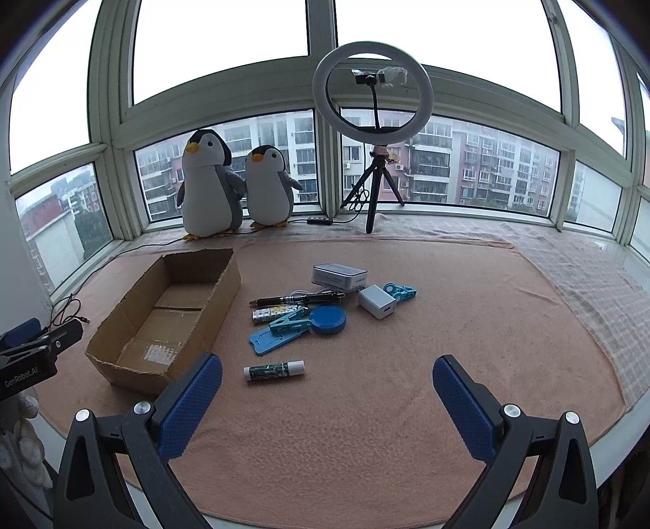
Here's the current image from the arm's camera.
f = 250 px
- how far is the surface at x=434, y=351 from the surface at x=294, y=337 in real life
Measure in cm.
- Measured point to point, the surface at x=294, y=337 and the surface at x=434, y=351 are 18.2 cm apart.
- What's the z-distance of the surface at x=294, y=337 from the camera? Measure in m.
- The surface at x=294, y=337 lies at roughly 0.320 m from the camera.
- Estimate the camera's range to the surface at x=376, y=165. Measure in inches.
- The camera sees the surface at x=376, y=165 at a depth of 22.2 in.
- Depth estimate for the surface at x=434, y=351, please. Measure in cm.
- Along the camera's viewing axis, the surface at x=434, y=351 is 29.1 cm out.
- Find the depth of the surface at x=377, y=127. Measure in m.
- The distance between the lens and the surface at x=377, y=127 is 0.483 m.
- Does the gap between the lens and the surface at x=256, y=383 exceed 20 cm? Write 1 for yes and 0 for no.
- 1
